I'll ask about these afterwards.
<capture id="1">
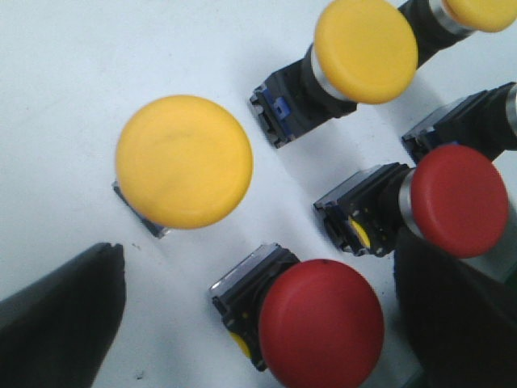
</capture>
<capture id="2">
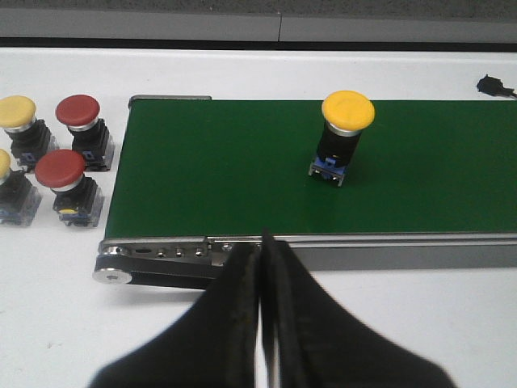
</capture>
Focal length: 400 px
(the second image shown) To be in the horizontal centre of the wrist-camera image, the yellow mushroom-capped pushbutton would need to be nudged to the right.
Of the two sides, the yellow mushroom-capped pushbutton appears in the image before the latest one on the right.
